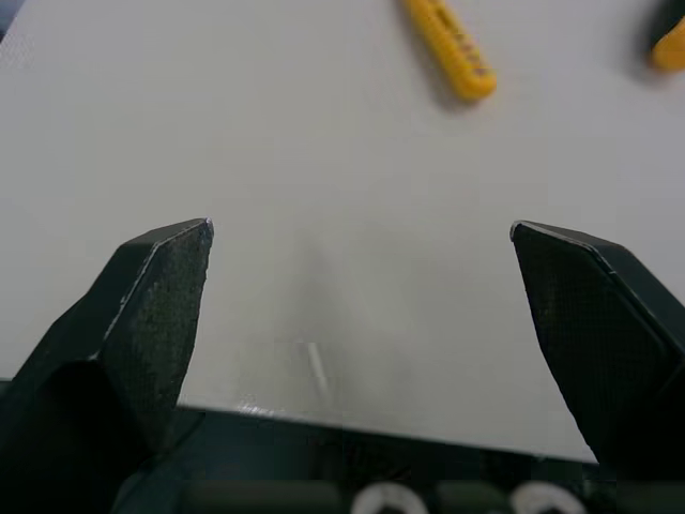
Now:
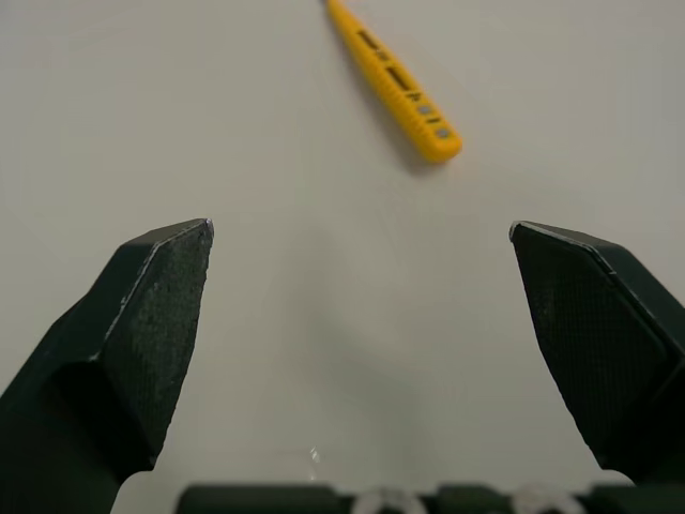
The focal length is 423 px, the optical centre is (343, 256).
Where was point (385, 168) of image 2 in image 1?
[420, 99]
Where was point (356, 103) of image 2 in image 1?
[400, 40]
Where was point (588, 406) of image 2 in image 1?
on the gripper
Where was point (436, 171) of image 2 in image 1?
[468, 107]
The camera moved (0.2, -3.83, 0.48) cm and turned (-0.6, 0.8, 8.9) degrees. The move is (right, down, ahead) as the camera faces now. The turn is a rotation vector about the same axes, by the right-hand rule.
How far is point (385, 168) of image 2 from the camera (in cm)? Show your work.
Same point in image 1: (420, 99)
Lens distortion: small
Without the rotation = (420, 99) rotated by (0.6, -0.8, -8.9) degrees = (389, 85)
Parallax in y = 85 - 168 = -83 px
Pixels from centre = 85 - 256 = -171 px
Depth = (focal length · move down - pixels from centre · move ahead) / parallax = (423 · (-3.83) - (-171) · 0.48) / (-83) = (-1620.09 - (-82.08)) / (-83) = -1538.01 / (-83) = 18.5 cm
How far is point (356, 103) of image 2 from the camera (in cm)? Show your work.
Same point in image 1: (400, 40)
Lens distortion: small
Without the rotation = (400, 40) rotated by (0.6, -0.8, -8.9) degrees = (360, 29)
Parallax in y = 29 - 103 = -74 px
Pixels from centre = 29 - 256 = -227 px
Depth = (focal length · move down - pixels from centre · move ahead) / parallax = (423 · (-3.83) - (-227) · 0.48) / (-74) = (-1620.09 - (-108.96)) / (-74) = -1511.13 / (-74) = 20.4 cm
